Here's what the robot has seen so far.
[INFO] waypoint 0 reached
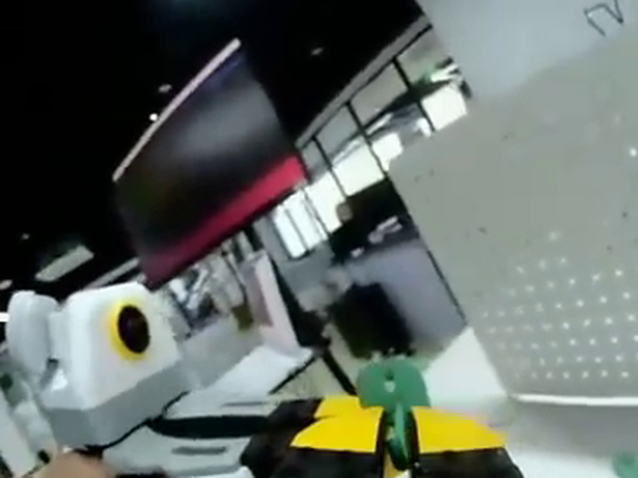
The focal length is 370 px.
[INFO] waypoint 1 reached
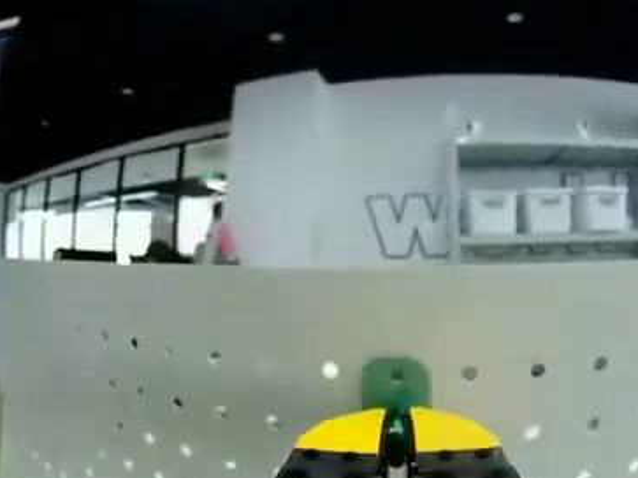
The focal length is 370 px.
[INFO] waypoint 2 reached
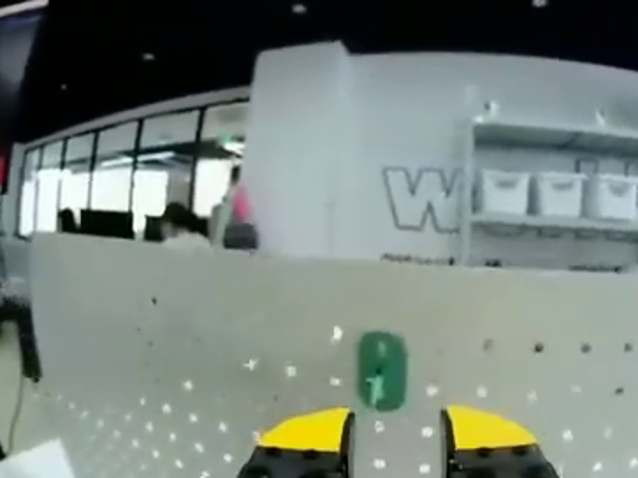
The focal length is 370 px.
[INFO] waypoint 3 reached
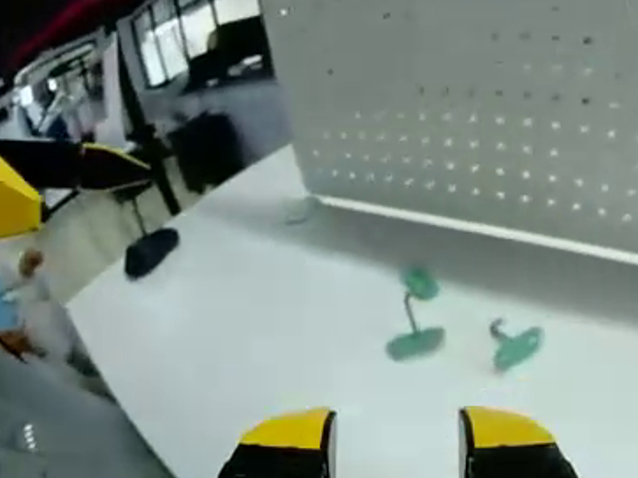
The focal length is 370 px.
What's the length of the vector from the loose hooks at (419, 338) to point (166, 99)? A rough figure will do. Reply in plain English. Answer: Measured in 3D, the distance from the loose hooks at (419, 338) to point (166, 99) is 520cm.
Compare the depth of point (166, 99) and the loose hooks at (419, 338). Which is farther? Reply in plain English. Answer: Between point (166, 99) and the loose hooks at (419, 338), the greater distance from the camera belongs to point (166, 99).
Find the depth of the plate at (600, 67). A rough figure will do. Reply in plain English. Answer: The estimated depth of the plate at (600, 67) from the camera is 20cm.
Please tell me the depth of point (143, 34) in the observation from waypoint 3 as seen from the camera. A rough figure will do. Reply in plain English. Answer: Point (143, 34) in the observation from waypoint 3 appears at a camera distance of 455cm.
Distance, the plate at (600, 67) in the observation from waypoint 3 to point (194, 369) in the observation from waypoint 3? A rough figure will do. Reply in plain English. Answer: The plate at (600, 67) in the observation from waypoint 3 and point (194, 369) in the observation from waypoint 3 sit about 43cm from each other.
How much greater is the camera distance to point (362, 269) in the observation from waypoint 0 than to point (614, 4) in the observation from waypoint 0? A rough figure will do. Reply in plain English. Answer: With point (614, 4) in the observation from waypoint 0 set to zero depth, point (362, 269) in the observation from waypoint 0 sits at 135cm.
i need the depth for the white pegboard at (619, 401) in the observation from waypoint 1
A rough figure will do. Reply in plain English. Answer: The white pegboard at (619, 401) in the observation from waypoint 1 sits 10cm from the camera.
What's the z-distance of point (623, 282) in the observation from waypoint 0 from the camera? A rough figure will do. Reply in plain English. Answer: Point (623, 282) in the observation from waypoint 0 lies at roughly 25cm from the camera.
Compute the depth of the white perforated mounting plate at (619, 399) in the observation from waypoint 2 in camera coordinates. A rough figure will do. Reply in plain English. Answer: The image puts the white perforated mounting plate at (619, 399) in the observation from waypoint 2 at a depth of 14cm.
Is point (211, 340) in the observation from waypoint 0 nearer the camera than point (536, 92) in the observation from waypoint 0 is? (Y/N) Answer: N
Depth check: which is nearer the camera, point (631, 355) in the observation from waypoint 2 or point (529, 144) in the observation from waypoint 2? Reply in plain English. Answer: In the comparison between point (631, 355) in the observation from waypoint 2 and point (529, 144) in the observation from waypoint 2, the closer to the camera is point (631, 355) in the observation from waypoint 2.
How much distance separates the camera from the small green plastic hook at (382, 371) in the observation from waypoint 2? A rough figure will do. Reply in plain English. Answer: The distance from the camera to the small green plastic hook at (382, 371) in the observation from waypoint 2 is 18cm.
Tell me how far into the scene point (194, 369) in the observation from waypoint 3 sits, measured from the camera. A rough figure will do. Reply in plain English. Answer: The distance from the camera to point (194, 369) in the observation from waypoint 3 comes out to 32cm.
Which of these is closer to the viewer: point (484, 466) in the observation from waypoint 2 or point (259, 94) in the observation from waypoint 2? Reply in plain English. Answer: Of point (484, 466) in the observation from waypoint 2 and point (259, 94) in the observation from waypoint 2, the shallower in depth is point (484, 466) in the observation from waypoint 2.
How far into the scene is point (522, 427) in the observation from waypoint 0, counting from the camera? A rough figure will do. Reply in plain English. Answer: The range from the camera to point (522, 427) in the observation from waypoint 0 is 38cm.
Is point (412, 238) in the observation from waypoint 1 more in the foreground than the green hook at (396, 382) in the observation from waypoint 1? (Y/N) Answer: N
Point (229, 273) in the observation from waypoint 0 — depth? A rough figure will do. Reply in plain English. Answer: The z-distance from the camera to point (229, 273) in the observation from waypoint 0 is 470cm.
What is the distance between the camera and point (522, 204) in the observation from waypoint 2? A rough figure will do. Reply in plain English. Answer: Relative to the camera, point (522, 204) in the observation from waypoint 2 sits at a depth of 183cm.
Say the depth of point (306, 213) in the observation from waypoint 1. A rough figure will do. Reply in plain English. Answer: In camera coordinates, point (306, 213) in the observation from waypoint 1 has a depth of 264cm.
